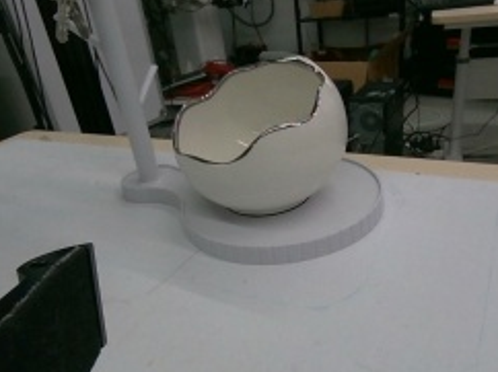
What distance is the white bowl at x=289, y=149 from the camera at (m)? 0.292 meters
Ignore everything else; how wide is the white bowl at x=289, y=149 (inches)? 4.8 inches
